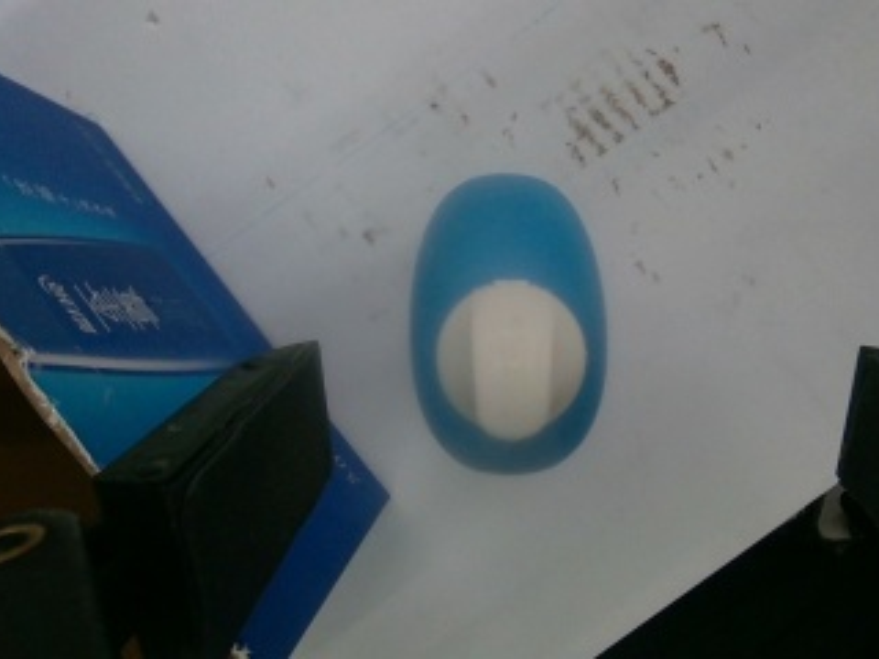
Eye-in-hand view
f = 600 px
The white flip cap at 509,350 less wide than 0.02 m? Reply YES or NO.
NO

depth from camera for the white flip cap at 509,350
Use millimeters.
I'd estimate 121 mm.

